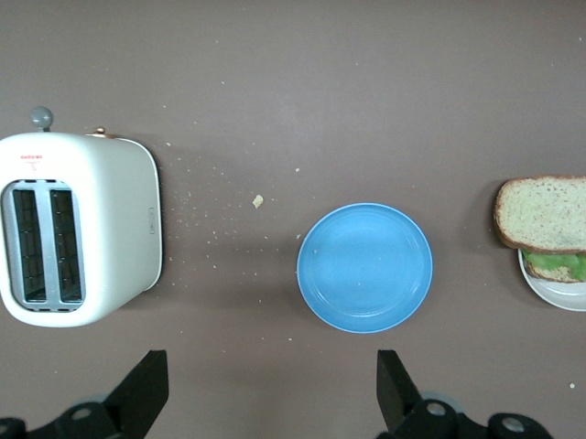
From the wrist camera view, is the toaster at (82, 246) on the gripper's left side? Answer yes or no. Yes
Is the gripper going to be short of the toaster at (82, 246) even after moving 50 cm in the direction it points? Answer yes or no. No
